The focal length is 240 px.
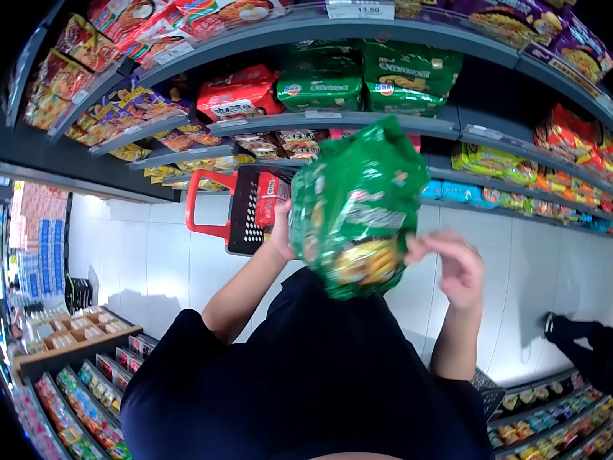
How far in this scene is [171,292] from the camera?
1.793m

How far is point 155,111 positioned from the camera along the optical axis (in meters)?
0.548

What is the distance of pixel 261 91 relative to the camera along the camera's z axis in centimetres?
53.2

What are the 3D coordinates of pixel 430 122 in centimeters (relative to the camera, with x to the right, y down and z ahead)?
(33.3, -30.3, 53.6)

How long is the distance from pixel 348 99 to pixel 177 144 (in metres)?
0.758

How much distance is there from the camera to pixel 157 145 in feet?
3.482

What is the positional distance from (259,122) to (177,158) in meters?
0.579

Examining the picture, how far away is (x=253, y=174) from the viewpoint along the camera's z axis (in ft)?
3.514

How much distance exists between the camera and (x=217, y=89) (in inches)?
22.39

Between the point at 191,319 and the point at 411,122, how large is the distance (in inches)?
26.21

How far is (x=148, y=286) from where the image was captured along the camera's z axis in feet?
6.102

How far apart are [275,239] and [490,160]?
2.673 ft

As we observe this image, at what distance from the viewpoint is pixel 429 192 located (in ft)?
3.798

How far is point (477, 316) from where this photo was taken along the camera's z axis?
0.817 ft

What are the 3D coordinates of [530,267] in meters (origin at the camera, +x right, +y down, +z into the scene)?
(1.748, 0.278, 1.197)

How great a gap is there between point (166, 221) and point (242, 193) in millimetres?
1255

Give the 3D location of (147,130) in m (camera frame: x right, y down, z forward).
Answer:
(-0.633, -0.388, 0.703)
